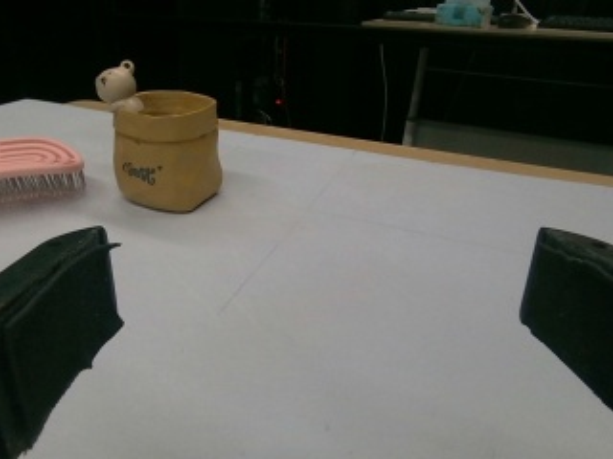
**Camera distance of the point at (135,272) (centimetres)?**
25.2 cm.

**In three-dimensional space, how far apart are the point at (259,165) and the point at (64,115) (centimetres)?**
31.2 cm.

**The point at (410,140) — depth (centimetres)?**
170.1 cm.

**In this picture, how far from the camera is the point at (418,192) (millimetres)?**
370 mm.

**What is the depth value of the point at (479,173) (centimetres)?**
41.2 cm.

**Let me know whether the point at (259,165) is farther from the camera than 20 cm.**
Yes.

